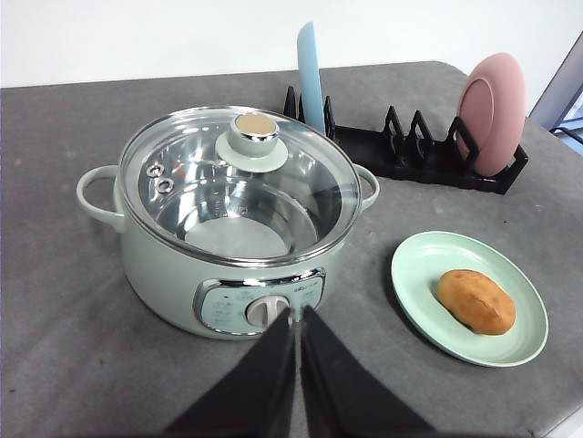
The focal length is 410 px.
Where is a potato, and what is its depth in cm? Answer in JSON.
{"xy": [475, 302], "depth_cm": 48.6}
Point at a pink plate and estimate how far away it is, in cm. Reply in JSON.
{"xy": [494, 113], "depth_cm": 64.2}
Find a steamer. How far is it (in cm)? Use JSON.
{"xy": [183, 265], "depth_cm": 34.3}
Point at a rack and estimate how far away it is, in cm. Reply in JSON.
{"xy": [401, 151], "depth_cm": 68.9}
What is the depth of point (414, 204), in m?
0.68
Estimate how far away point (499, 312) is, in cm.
47.5
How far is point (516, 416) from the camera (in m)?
0.44
